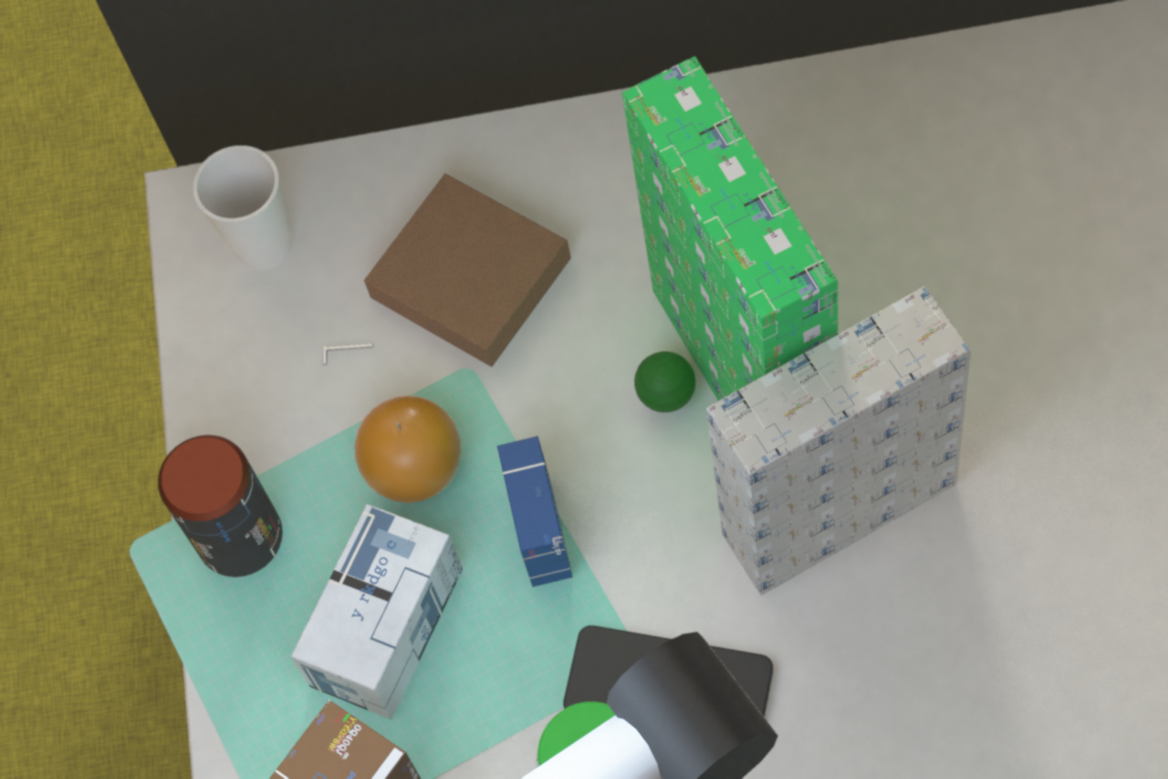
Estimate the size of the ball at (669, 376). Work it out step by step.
True size ~ 4.5 cm
Edges: (643, 403), (686, 360)
Size in pixels = sqrt((686 - 643)**2 + (403 - 360)**2) = 61 px
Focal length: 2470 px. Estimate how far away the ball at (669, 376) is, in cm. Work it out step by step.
Distance = focal length * true size / size in pixels = 2470 * 4.5 / 61 = 182.2 cm
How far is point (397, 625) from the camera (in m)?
1.732
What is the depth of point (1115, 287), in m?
1.866
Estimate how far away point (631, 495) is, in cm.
183.4
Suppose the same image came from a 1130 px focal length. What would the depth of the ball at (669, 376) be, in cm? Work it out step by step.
Distance = focal length * true size / size in pixels = 1130 * 4.5 / 61 = 83.4 cm
